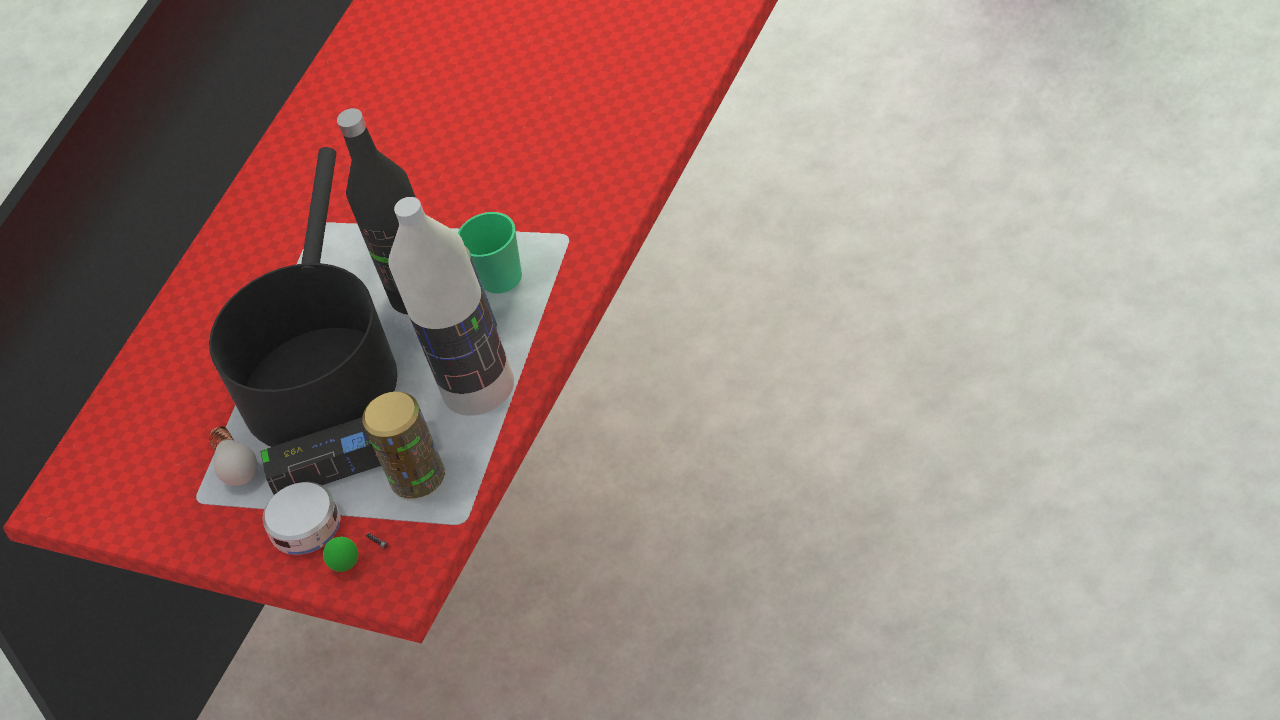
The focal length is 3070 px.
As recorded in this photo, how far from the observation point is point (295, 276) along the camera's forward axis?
367.3 centimetres

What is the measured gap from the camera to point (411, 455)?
3.48 metres

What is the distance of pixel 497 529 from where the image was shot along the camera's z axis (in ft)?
14.51

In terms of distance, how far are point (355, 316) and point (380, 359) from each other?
4.70 inches

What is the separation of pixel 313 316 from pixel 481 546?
0.78m

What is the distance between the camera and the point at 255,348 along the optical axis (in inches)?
146.06

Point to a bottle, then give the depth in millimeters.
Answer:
(449, 312), 3468 millimeters

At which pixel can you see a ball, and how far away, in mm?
[340, 554], 3458 mm

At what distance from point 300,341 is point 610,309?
99.8 cm

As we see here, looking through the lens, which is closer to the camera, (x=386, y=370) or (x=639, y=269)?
(x=386, y=370)

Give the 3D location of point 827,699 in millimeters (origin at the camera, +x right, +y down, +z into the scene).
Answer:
(251, 454, 4105)

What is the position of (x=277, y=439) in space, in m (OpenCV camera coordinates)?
(-0.426, 0.093, 3.612)

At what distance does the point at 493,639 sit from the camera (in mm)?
4294

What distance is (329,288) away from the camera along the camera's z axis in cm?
368.2

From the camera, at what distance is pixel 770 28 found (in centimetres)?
499.5

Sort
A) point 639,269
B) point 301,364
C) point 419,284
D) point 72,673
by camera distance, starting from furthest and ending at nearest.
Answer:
point 639,269, point 72,673, point 301,364, point 419,284

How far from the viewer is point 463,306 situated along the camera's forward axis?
347.4cm

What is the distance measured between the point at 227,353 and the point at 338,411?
174mm
